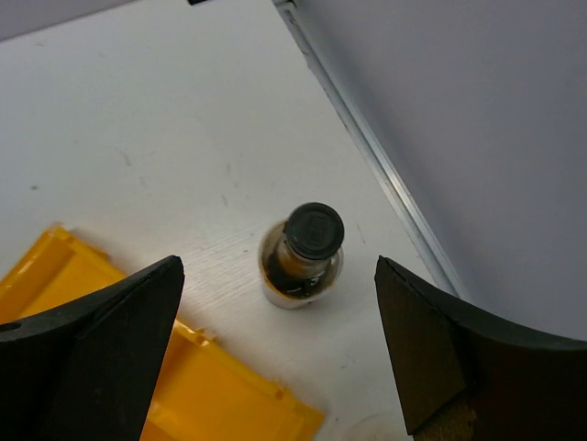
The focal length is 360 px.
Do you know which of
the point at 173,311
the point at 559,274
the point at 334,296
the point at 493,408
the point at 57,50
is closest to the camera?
the point at 493,408

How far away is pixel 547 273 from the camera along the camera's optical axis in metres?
0.350

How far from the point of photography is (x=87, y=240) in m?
0.418

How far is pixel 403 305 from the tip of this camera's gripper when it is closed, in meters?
0.055

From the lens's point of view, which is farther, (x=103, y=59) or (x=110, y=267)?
(x=103, y=59)

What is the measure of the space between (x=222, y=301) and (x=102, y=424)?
1.079ft

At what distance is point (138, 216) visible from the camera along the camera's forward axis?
430mm

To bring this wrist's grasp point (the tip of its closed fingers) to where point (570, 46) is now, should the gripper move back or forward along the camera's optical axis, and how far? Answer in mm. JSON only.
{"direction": "forward", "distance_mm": 103}

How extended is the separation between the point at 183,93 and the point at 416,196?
1.121ft

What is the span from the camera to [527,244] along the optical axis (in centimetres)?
35.5

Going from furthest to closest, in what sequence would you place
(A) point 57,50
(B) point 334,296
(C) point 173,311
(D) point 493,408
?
(A) point 57,50 > (B) point 334,296 > (C) point 173,311 > (D) point 493,408

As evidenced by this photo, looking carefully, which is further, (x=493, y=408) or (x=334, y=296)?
(x=334, y=296)

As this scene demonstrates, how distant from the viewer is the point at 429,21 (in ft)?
1.161

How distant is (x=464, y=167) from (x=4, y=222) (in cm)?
52.9

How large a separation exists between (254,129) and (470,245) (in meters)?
0.309

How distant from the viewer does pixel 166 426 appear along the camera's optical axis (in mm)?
372

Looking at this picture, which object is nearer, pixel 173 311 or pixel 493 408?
pixel 493 408

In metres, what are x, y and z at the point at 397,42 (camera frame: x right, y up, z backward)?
(0.119, 0.209, -0.408)

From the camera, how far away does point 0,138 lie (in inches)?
17.32

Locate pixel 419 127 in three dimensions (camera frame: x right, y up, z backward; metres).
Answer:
(0.152, 0.119, -0.432)

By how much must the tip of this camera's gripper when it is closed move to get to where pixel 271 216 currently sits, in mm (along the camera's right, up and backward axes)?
(-22, 28, -294)

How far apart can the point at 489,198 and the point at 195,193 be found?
1.098ft

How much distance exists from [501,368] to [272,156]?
0.423 m

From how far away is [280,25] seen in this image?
517mm

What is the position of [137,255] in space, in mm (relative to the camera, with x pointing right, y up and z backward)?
(-183, -35, -418)

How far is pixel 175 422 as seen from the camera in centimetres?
37.4

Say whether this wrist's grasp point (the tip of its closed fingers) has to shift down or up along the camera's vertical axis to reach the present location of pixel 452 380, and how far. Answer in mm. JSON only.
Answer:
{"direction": "down", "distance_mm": 18}
